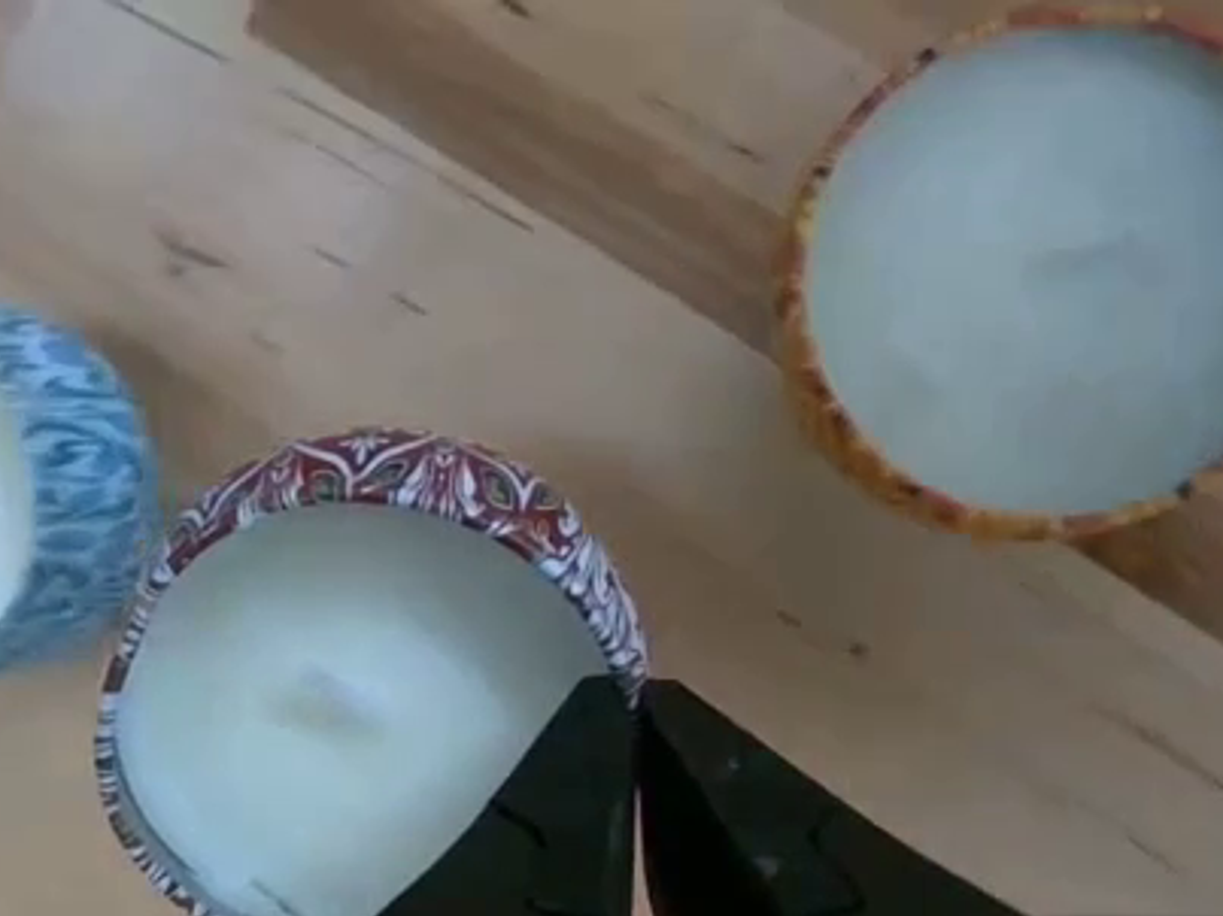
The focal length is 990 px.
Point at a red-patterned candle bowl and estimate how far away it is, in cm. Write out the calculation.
Position in the image: (383, 608)
Endpoints: (126, 842), (551, 485)
Size in pixels = √((551 − 126)² + (842 − 485)²) = 555 px
Actual size ≈ 6.3 cm
Distance from the camera = focal length × actual size / size in pixels = 990 × 6.3 / 555 = 11.2 cm
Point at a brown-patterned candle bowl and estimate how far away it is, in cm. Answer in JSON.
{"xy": [1063, 289], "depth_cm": 11.1}
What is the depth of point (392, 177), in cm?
16.5
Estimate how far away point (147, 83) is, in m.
0.174
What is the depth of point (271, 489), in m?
0.108
